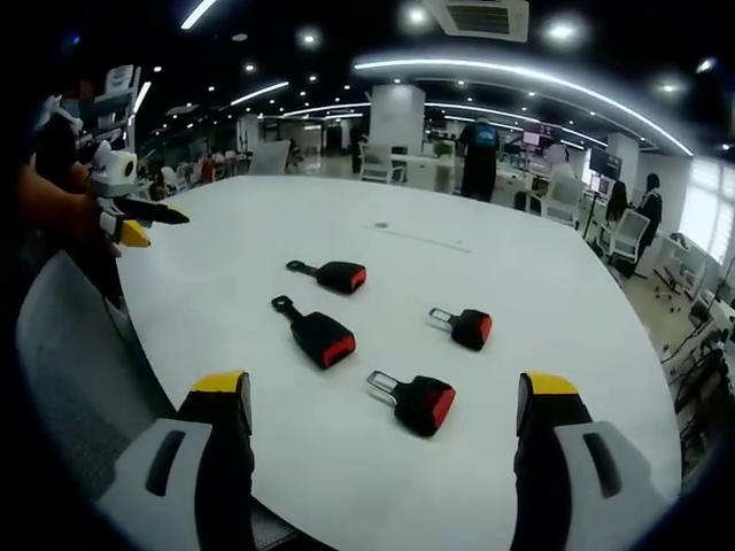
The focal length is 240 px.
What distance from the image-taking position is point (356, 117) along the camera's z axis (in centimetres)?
526.5

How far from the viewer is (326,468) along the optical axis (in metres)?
0.154

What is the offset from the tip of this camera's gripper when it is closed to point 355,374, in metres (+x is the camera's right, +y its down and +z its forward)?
(-0.025, 0.055, 0.126)

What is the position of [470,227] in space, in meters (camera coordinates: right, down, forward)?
(0.295, -0.129, 0.704)

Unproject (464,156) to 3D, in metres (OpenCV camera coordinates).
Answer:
(1.086, -1.367, 2.574)

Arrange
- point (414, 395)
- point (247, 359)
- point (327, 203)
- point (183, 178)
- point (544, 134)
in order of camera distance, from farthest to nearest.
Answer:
1. point (183, 178)
2. point (544, 134)
3. point (327, 203)
4. point (247, 359)
5. point (414, 395)

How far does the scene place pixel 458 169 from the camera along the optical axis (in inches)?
115.75

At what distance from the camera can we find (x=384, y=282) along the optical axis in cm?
42.0

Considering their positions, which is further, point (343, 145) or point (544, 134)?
point (343, 145)

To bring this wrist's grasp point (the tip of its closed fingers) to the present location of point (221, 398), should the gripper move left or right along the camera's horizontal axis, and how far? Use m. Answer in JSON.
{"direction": "left", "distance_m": 0.047}

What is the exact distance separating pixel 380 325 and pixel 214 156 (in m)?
5.679

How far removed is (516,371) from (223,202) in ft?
3.957

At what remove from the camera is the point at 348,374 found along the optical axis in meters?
0.252

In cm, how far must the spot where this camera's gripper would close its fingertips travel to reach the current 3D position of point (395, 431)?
11.5

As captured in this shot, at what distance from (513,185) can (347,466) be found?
348.1cm

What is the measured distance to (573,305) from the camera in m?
0.360

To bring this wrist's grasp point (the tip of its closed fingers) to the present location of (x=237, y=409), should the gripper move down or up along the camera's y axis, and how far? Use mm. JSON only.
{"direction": "up", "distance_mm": 25}

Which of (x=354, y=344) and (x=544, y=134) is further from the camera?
(x=544, y=134)

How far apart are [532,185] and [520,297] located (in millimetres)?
3221

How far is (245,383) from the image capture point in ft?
0.207

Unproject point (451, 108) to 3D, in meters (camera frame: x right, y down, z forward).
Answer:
(1.888, -3.947, 4.780)

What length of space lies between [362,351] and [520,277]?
37.6 centimetres

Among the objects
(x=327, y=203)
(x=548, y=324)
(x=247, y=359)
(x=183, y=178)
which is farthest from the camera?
(x=183, y=178)

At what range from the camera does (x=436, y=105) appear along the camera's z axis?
4.818 metres

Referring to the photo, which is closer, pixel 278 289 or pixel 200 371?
pixel 200 371

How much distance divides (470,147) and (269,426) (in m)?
3.030

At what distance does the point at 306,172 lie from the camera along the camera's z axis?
491.7cm
